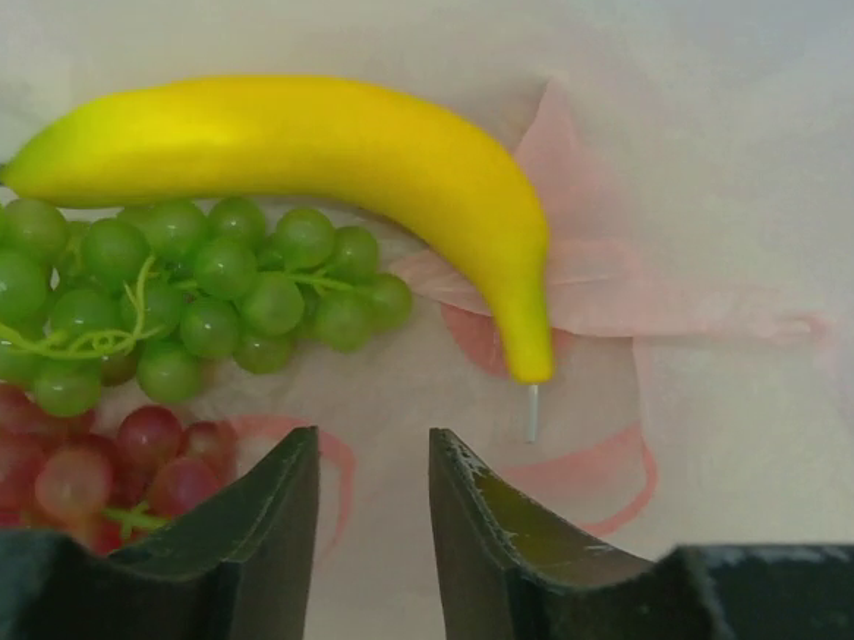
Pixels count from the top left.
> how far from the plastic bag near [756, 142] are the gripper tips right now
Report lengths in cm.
17.2
